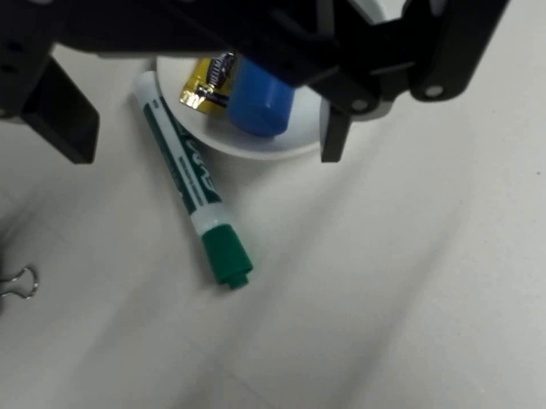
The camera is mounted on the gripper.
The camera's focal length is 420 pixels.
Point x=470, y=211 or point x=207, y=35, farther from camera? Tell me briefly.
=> That's point x=470, y=211.
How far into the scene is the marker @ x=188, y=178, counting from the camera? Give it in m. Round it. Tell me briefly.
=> Somewhere near 0.20 meters.
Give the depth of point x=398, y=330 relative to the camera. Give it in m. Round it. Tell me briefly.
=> Looks like 0.18 meters.
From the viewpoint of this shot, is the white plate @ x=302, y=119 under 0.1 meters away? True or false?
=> false
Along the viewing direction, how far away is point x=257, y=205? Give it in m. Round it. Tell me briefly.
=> It's roughly 0.21 meters from the lens.
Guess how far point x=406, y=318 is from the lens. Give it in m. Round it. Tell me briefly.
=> Approximately 0.18 meters.
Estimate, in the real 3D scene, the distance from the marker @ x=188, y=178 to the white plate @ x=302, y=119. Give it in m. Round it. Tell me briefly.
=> About 0.06 meters apart.
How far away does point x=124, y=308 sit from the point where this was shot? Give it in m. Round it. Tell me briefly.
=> Approximately 0.20 meters.
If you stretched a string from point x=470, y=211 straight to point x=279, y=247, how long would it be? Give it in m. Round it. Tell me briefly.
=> Around 0.09 meters, point to point.
